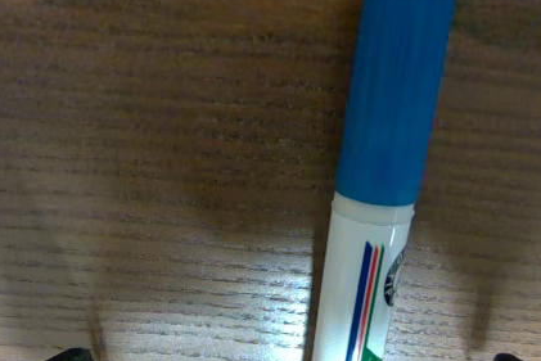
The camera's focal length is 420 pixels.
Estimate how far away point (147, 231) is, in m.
0.089
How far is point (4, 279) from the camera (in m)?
0.093
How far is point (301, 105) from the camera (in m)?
0.080
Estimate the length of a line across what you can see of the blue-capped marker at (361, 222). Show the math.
Actual span ≈ 1.4 cm
Edges: (332, 217), (407, 231)
Span in pixels = √((407 - 332)² + (231 - 217)²) = 76 px
